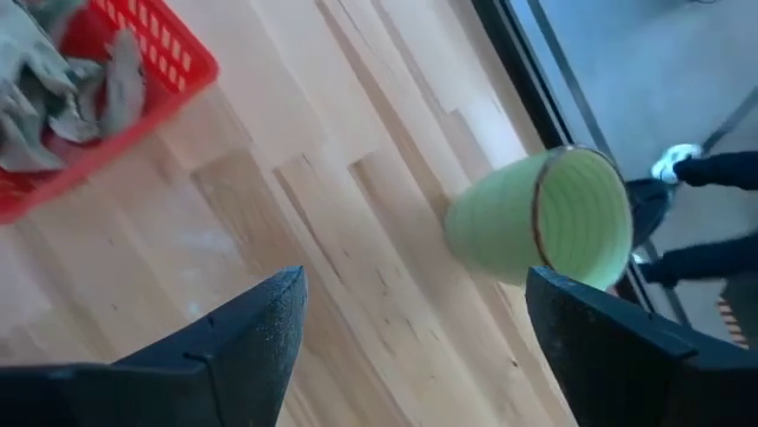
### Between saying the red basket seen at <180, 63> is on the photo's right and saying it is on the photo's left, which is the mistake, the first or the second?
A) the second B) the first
B

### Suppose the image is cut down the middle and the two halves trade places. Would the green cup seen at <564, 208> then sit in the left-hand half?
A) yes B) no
A

